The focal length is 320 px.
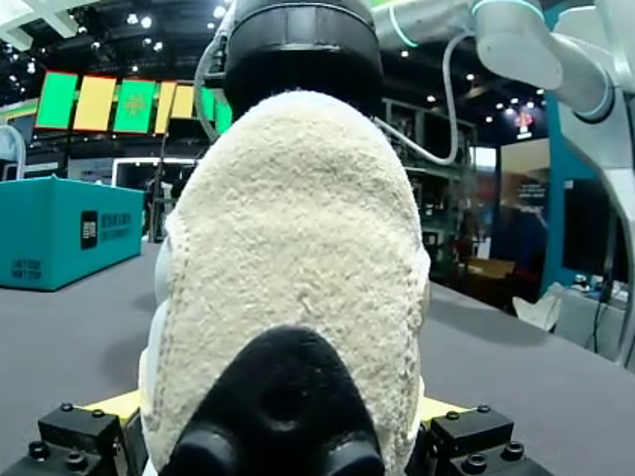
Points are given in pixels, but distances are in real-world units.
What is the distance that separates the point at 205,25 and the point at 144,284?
575.3 centimetres

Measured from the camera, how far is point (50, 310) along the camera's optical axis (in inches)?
9.06

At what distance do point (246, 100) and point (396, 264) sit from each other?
0.094 m

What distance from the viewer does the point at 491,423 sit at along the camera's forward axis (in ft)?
0.227

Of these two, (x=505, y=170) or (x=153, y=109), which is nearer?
(x=505, y=170)

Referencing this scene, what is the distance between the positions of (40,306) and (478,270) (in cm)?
352.4

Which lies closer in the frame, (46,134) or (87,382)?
(87,382)

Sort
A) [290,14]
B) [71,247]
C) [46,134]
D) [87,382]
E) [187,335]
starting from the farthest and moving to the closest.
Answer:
[46,134] > [71,247] > [87,382] > [290,14] > [187,335]

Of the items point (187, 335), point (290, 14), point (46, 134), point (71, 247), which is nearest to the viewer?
point (187, 335)

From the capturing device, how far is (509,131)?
4.315 m

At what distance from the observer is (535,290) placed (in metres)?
2.848

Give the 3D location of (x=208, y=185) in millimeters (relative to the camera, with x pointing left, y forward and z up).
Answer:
(26, 75, 13)

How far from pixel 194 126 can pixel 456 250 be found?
8.124 ft

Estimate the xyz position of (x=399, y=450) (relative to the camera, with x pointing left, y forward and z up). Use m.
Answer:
(-0.021, 0.064, -0.051)

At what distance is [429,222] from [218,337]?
9.059ft

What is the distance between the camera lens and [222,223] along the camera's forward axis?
7.2 centimetres

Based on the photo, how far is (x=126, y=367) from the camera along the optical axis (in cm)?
16.4

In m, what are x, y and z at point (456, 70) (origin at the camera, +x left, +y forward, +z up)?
(-2.350, 4.483, 2.847)

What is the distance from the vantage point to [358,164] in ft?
0.264

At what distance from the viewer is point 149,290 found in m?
0.354

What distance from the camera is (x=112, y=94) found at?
452.4 cm

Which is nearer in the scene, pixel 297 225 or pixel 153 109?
pixel 297 225

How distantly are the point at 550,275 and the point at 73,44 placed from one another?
737.4 cm
